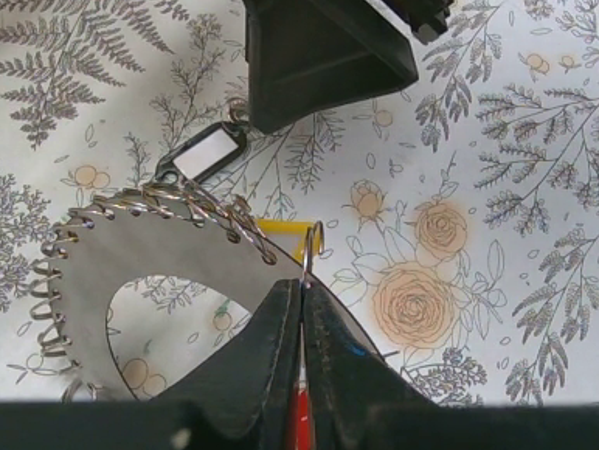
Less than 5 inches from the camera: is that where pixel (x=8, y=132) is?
No.
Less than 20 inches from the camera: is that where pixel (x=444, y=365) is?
Yes.
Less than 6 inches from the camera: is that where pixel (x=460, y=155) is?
No.
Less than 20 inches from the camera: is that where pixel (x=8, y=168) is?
Yes.
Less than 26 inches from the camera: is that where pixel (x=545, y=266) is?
Yes.
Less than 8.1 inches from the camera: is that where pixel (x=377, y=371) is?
Yes.
